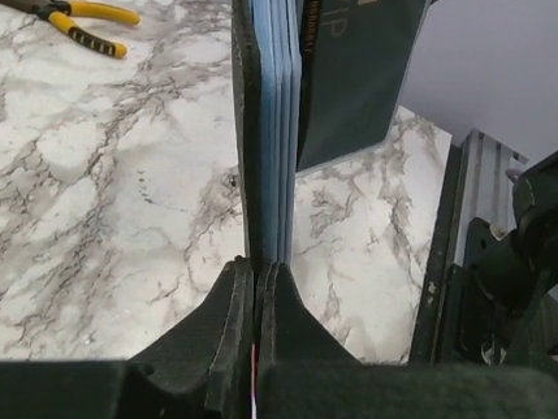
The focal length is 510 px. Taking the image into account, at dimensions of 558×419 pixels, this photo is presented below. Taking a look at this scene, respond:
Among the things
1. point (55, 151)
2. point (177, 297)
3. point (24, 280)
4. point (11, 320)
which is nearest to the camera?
point (11, 320)

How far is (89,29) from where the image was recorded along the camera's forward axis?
21.81 inches

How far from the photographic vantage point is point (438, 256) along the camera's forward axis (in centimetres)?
52.1

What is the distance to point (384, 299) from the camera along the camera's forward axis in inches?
17.72

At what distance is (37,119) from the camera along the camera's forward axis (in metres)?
0.436

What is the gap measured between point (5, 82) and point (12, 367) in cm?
48.9

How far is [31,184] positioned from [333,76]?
0.977 ft

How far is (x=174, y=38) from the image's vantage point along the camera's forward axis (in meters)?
0.608

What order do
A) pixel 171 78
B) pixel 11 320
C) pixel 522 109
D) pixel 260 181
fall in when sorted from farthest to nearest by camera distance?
pixel 522 109, pixel 171 78, pixel 11 320, pixel 260 181

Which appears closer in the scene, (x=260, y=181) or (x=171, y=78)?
(x=260, y=181)

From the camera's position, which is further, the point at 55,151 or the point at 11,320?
the point at 55,151

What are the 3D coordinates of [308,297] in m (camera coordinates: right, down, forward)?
(0.025, 0.072, 0.420)

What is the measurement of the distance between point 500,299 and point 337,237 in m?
0.167

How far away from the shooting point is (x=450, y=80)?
708 mm

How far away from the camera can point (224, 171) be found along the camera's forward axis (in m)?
0.482

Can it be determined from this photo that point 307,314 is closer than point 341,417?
No

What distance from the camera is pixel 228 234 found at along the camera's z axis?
1.417 ft

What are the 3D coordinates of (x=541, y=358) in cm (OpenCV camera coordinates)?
(24.6, 13.9, 47.2)

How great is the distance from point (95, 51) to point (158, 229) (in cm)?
24.0

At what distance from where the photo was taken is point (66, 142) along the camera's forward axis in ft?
1.412

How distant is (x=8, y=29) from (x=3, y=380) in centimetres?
56.4

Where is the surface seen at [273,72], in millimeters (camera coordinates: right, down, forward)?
(-1, -30, 112)

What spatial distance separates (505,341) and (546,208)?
0.133m
